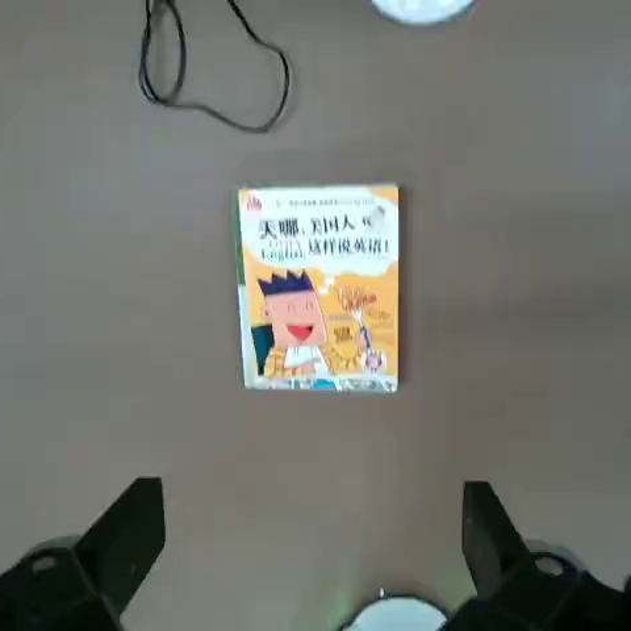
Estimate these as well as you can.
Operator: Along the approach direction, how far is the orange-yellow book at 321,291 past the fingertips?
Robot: About 439 mm, forward only.
